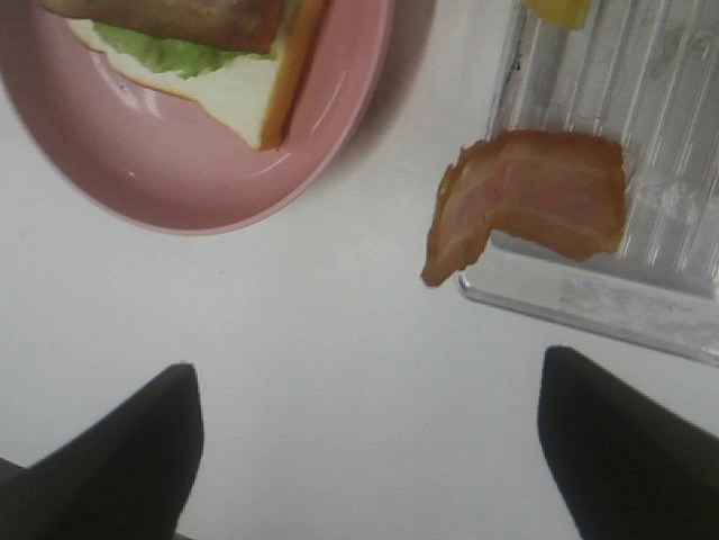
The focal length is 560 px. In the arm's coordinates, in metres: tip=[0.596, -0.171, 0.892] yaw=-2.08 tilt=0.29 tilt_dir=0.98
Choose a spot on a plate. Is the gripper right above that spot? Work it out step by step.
Plate: at (140, 149)
Going straight down, the gripper lands at: (447, 214)
Error right in the picture ≈ -0.161 m
Error up in the picture ≈ 0.019 m
Picture right, in the arm's axes = (cos(yaw), sin(yaw)) = (cos(-2.08), sin(-2.08)) = (-0.487, -0.873)
Picture up, in the arm's axes = (-sin(yaw), cos(yaw)) = (0.873, -0.487)
Move = error right * picture right + error up * picture up = -0.161 * (-0.487, -0.873) + 0.019 * (0.873, -0.487) = (0.095, 0.131) m
Goal = tip + move = (0.596, -0.171) + (0.095, 0.131) = (0.691, -0.040) m
Distance to move = sqrt(0.095^2 + 0.131^2) = 0.162 m
Lined up (within 0.02 m)? 0.162 >= 0.02, so no
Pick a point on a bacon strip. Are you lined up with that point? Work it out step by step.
Bacon strip: at (545, 188)
Going straight down, the gripper lands at: (447, 214)
Error right in the picture ≈ 0.039 m
Error up in the picture ≈ 0.017 m
Picture right, in the arm's axes = (cos(yaw), sin(yaw)) = (cos(-2.08), sin(-2.08)) = (-0.487, -0.873)
Picture up, in the arm's axes = (-sin(yaw), cos(yaw)) = (0.873, -0.487)
Move = error right * picture right + error up * picture up = 0.039 * (-0.487, -0.873) + 0.017 * (0.873, -0.487) = (-0.004, -0.042) m
Goal = tip + move = (0.596, -0.171) + (-0.004, -0.042) = (0.592, -0.213) m
Distance to move = sqrt((-0.004)^2 + (-0.042)^2) = 0.042 m
Lined up (within 0.02 m)? 0.042 >= 0.02, so no
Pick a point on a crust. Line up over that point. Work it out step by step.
Crust: at (300, 39)
Going straight down, the gripper lands at: (447, 214)
Error right in the picture ≈ -0.066 m
Error up in the picture ≈ 0.073 m
Picture right, in the arm's axes = (cos(yaw), sin(yaw)) = (cos(-2.08), sin(-2.08)) = (-0.487, -0.873)
Picture up, in the arm's axes = (-sin(yaw), cos(yaw)) = (0.873, -0.487)
Move = error right * picture right + error up * picture up = -0.066 * (-0.487, -0.873) + 0.073 * (0.873, -0.487) = (0.096, 0.022) m
Goal = tip + move = (0.596, -0.171) + (0.096, 0.022) = (0.692, -0.149) m
Distance to move = sqrt(0.096^2 + 0.022^2) = 0.098 m
Lined up before moving (within 0.02 m)? 0.098 >= 0.02, so no
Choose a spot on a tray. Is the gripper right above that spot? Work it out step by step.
Tray: at (633, 79)
Going straight down, the gripper lands at: (447, 214)
Error right in the picture ≈ 0.067 m
Error up in the picture ≈ 0.060 m
Picture right, in the arm's axes = (cos(yaw), sin(yaw)) = (cos(-2.08), sin(-2.08)) = (-0.487, -0.873)
Picture up, in the arm's axes = (-sin(yaw), cos(yaw)) = (0.873, -0.487)
Move = error right * picture right + error up * picture up = 0.067 * (-0.487, -0.873) + 0.060 * (0.873, -0.487) = (0.020, -0.088) m
Goal = tip + move = (0.596, -0.171) + (0.020, -0.088) = (0.616, -0.259) m
Distance to move = sqrt(0.020^2 + (-0.088)^2) = 0.090 m
Lined up (within 0.02 m)? 0.090 >= 0.02, so no
